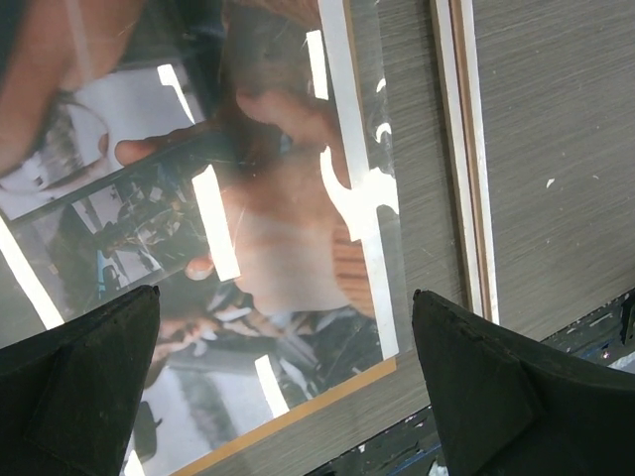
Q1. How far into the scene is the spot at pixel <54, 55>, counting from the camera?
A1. 20 cm.

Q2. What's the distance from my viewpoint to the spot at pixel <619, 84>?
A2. 40 cm.

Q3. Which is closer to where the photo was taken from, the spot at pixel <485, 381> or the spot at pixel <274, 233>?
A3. The spot at pixel <485, 381>.

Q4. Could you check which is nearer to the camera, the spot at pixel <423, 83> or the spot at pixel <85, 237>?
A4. The spot at pixel <85, 237>.

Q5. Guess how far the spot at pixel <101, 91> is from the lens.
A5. 21 cm.

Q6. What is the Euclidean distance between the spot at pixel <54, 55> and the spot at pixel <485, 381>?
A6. 23 cm.

